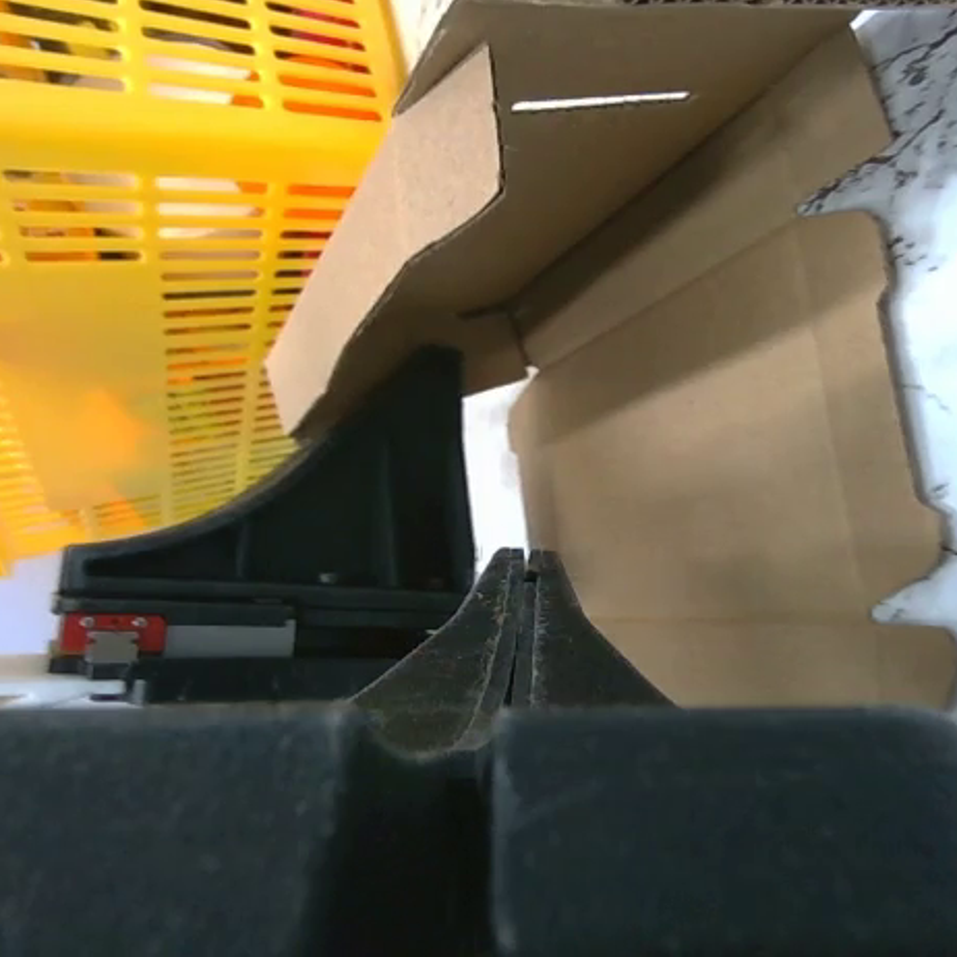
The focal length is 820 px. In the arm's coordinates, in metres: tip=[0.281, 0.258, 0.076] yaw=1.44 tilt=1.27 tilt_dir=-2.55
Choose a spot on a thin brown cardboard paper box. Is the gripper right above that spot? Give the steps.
Thin brown cardboard paper box: pixel (572, 210)
Going straight down, the gripper lands at: (790, 544)
Error right in the picture ≈ -0.048 m
Error up in the picture ≈ 0.077 m
Picture right, in the arm's axes = (cos(yaw), sin(yaw)) = (cos(1.44), sin(1.44)) = (0.130, 0.991)
Picture up, in the arm's axes = (-sin(yaw), cos(yaw)) = (-0.991, 0.130)
Move = error right · picture right + error up · picture up = -0.048 · (0.130, 0.991) + 0.077 · (-0.991, 0.130) = (-0.083, -0.038) m
Goal = tip + move = (0.281, 0.258) + (-0.083, -0.038) = (0.198, 0.220) m
Length of the move = √((-0.083)² + (-0.038)²) = 0.091 m
Lined up (within 0.02 m)? 0.091 ≥ 0.02, so no
